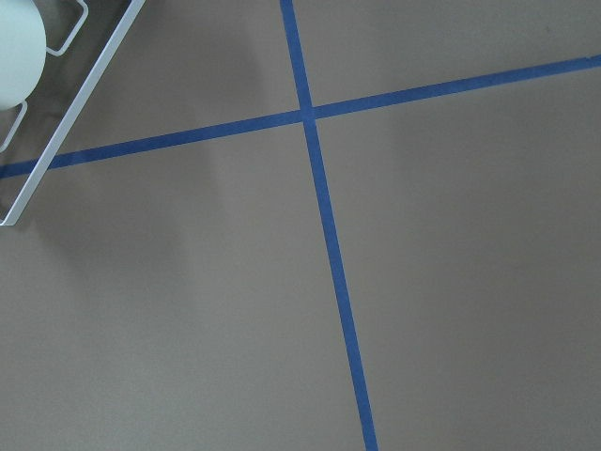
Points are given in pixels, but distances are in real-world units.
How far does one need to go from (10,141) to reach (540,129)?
46.4 centimetres

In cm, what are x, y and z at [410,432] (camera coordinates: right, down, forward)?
(10.0, 18.5, 39.5)

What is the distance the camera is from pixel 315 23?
38.4cm

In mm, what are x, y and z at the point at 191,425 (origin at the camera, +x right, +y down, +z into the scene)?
(-98, 176, 390)

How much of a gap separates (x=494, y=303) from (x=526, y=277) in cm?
3.7

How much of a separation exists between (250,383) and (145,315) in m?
0.112

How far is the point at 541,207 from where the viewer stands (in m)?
0.392

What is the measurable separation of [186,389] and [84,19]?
0.333 meters

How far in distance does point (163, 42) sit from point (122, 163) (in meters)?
0.112

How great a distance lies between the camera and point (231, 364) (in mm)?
390

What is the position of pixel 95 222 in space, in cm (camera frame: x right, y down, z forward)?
(-18.0, -0.5, 38.3)

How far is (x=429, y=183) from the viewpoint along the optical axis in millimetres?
389

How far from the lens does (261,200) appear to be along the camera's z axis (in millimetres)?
387

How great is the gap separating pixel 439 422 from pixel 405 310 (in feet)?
0.353

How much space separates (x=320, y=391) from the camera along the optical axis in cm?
39.2

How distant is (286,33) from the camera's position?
383 millimetres

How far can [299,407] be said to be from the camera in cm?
39.2

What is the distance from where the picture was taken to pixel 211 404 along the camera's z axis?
0.390 m
